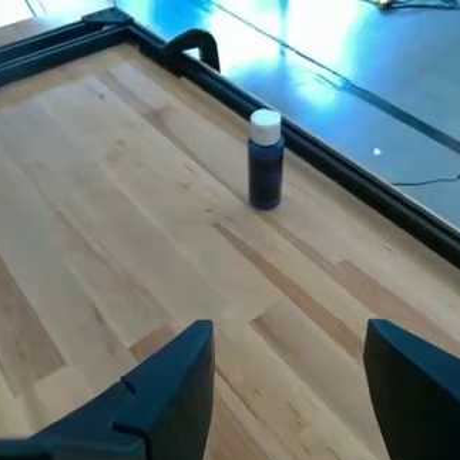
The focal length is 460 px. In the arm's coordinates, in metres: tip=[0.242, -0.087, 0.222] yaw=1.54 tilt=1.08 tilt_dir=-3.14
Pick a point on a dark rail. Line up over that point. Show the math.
Dark rail: at (369, 187)
Spot straight below the gripper: below the picture
Gap right in the picture: about 0.094 m
Gap up in the picture: about 0.307 m
Picture right, in the arm's axes = (cos(yaw), sin(yaw)) = (cos(1.54), sin(1.54)) = (0.031, 1.000)
Picture up, in the arm's axes = (-sin(yaw), cos(yaw)) = (-1.000, 0.031)
Move = gap right * picture right + gap up * picture up = 0.094 * (0.031, 1.000) + 0.307 * (-1.000, 0.031) = (-0.304, 0.104) m
Target = tip + move = (0.242, -0.087) + (-0.304, 0.104) = (-0.062, 0.017) m
Distance to move = sqrt((-0.304)^2 + 0.104^2) = 0.321 m
Already lined up (within 0.02 m)? 0.321 >= 0.02, so no
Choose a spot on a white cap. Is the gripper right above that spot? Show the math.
White cap: at (265, 127)
Spot straight below the gripper: below the picture
Gap right in the picture: about -0.010 m
Gap up in the picture: about 0.293 m
Picture right, in the arm's axes = (cos(yaw), sin(yaw)) = (cos(1.54), sin(1.54)) = (0.031, 1.000)
Picture up, in the arm's axes = (-sin(yaw), cos(yaw)) = (-1.000, 0.031)
Move = gap right * picture right + gap up * picture up = -0.010 * (0.031, 1.000) + 0.293 * (-1.000, 0.031) = (-0.293, -0.001) m
Target = tip + move = (0.242, -0.087) + (-0.293, -0.001) = (-0.051, -0.088) m
Distance to move = sqrt((-0.293)^2 + (-0.001)^2) = 0.293 m
Lined up (within 0.02 m)? 0.293 >= 0.02, so no
